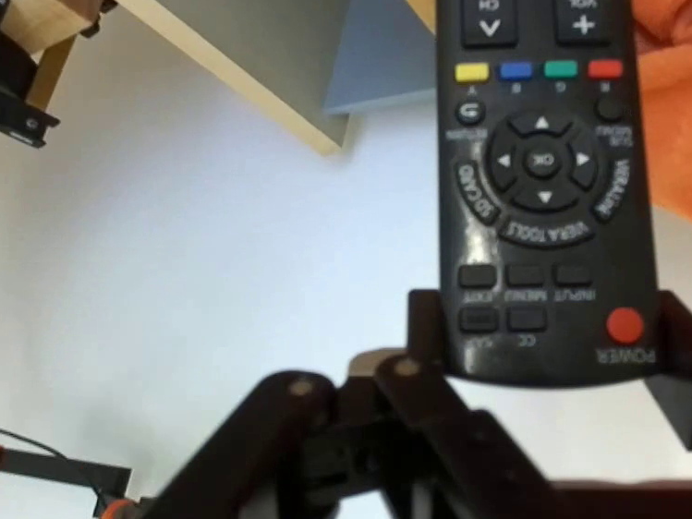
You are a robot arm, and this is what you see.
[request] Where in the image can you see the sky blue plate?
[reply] can't see any sky blue plate
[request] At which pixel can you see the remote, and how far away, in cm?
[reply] (542, 154), 15 cm
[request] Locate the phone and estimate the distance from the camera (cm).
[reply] not in view
